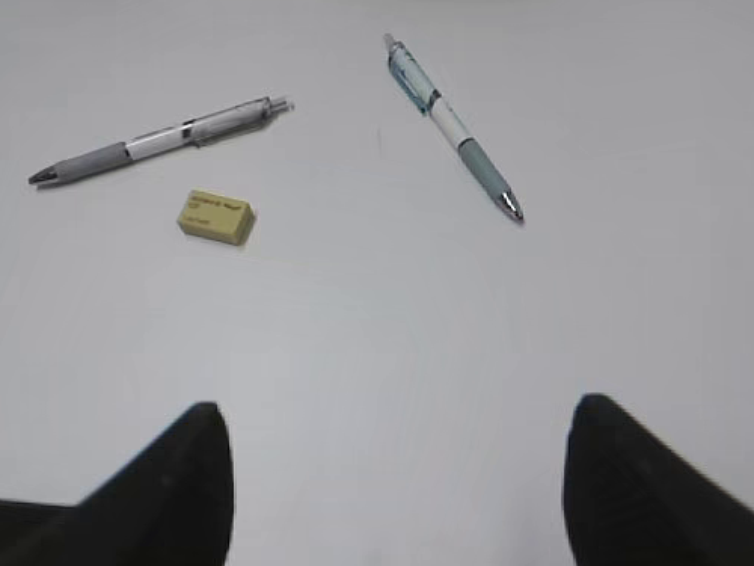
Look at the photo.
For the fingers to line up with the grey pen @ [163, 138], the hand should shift 12.4cm left.
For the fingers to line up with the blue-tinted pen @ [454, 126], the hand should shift 3.5cm right.
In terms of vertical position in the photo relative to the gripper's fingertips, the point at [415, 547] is further down.
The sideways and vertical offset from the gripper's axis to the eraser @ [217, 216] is 9.0cm left and 4.6cm down.
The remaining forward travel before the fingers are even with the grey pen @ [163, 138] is 31.2cm.
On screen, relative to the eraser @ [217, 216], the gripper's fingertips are lower.
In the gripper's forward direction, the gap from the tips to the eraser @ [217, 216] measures 27.0cm.
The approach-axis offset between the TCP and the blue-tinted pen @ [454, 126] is 31.0cm.
